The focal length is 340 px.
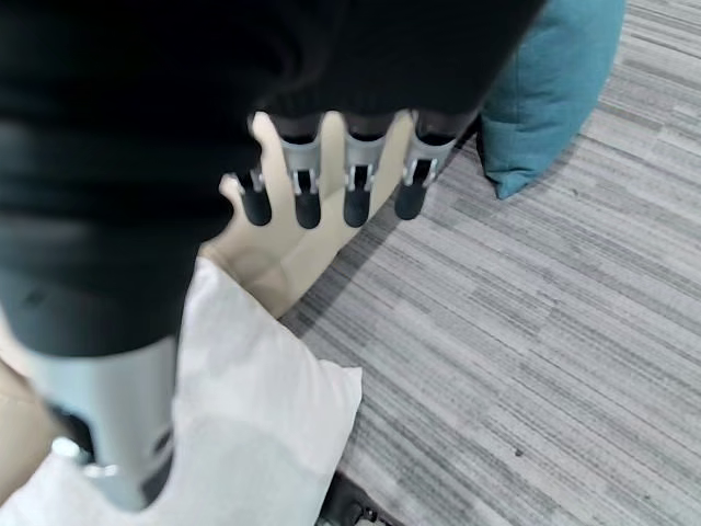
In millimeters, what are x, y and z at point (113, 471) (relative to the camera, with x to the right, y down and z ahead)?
(-44, 39, 69)

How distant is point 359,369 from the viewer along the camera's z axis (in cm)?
62.3

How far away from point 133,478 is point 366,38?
0.321ft

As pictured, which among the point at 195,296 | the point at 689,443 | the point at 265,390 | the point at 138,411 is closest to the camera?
the point at 138,411

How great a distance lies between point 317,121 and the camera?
11.9cm

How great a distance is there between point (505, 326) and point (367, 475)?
0.352 metres

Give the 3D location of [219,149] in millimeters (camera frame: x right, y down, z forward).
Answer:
(-19, -21, 56)

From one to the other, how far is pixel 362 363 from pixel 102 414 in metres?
0.605

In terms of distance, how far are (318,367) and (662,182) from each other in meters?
0.728

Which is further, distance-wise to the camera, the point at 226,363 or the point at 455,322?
the point at 455,322

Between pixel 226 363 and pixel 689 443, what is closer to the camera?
pixel 226 363

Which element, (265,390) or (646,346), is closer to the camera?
(265,390)

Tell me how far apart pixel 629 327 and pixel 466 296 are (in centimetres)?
25.9

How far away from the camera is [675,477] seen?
0.494 meters

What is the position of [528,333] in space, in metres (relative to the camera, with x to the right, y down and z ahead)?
(0.341, 0.095, 0.608)

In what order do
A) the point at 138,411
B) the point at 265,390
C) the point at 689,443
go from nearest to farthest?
the point at 138,411 → the point at 265,390 → the point at 689,443

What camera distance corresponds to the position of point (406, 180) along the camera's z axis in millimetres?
143

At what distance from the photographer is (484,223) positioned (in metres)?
0.701

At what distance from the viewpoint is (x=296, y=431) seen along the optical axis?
43.0 cm

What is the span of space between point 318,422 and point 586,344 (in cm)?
46.8

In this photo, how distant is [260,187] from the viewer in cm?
15.0

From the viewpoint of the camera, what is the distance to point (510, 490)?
0.533 m

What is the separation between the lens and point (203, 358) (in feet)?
1.130
